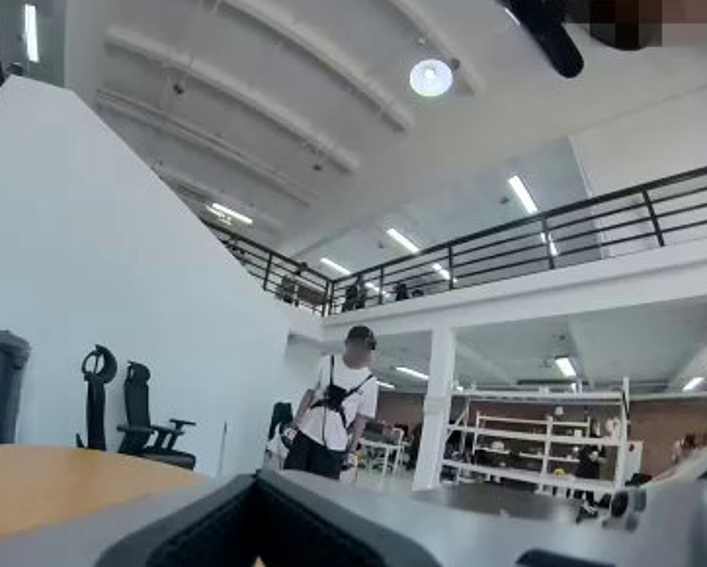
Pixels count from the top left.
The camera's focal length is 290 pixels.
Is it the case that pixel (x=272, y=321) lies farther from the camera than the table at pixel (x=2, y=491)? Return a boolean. true
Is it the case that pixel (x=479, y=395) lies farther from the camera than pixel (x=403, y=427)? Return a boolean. false
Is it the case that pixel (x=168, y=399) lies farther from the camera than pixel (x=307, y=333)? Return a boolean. false
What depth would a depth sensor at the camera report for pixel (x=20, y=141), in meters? 1.54 m, roughly.
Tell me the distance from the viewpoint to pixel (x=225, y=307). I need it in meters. Approximately 2.91 m.
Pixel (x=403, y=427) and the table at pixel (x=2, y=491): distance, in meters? That's roughly 8.60 m.
